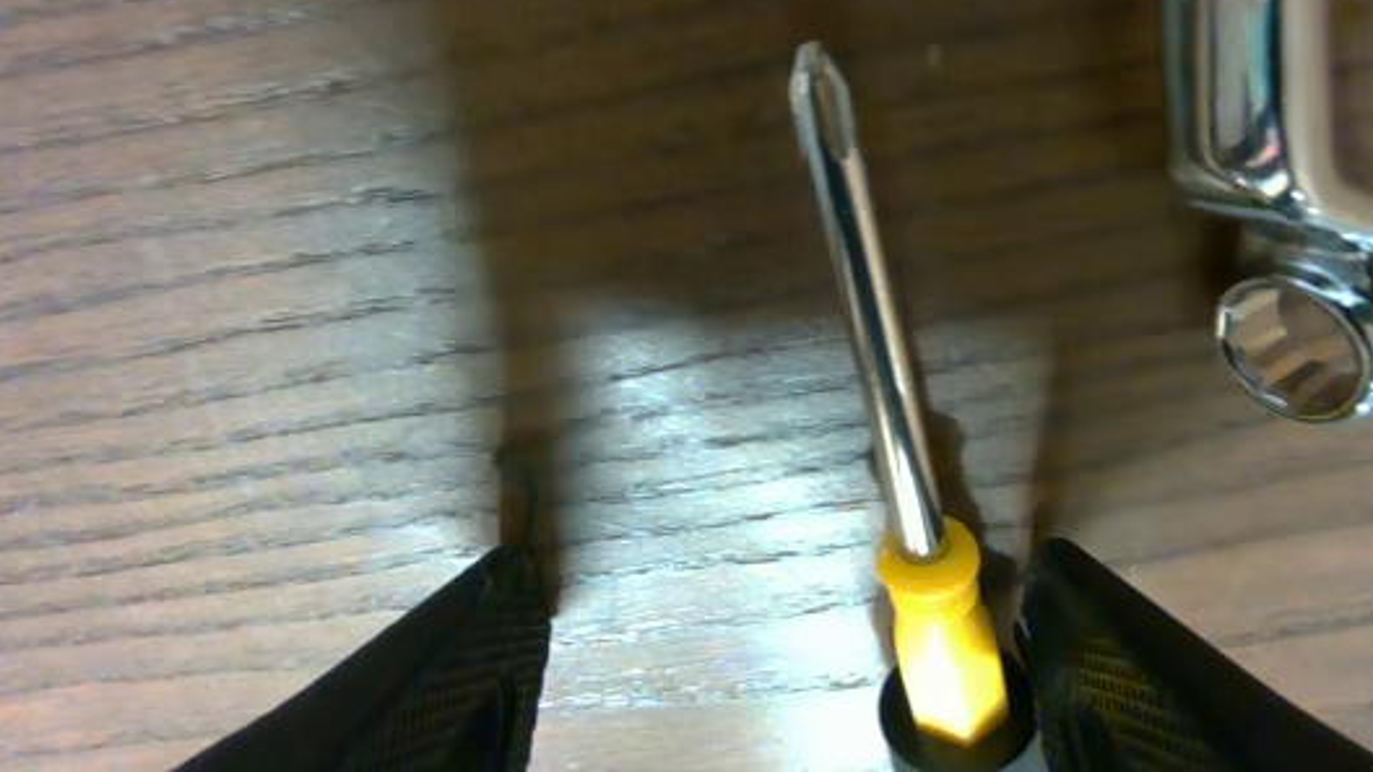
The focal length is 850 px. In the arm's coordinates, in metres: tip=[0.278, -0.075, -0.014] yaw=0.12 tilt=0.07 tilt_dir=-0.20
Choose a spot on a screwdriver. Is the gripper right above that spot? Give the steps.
Screwdriver: pixel (929, 549)
Spot straight below the gripper: (776, 581)
Gap right in the image ≈ 0.015 m
Gap up in the image ≈ 0.011 m
Image right, in the arm's axes = (cos(yaw), sin(yaw)) = (cos(0.12), sin(0.12)) = (0.993, 0.120)
Image up, in the arm's axes = (-sin(yaw), cos(yaw)) = (-0.120, 0.993)
Move = gap right × image right + gap up × image up = 0.015 × (0.993, 0.120) + 0.011 × (-0.120, 0.993) = (0.014, 0.013) m
Target = tip + move = (0.278, -0.075) + (0.014, 0.013) = (0.292, -0.062) m
Distance to move = √(0.014² + 0.013²) = 0.019 m
Lined up (within 0.02 m)? 0.019 < 0.02, so yes
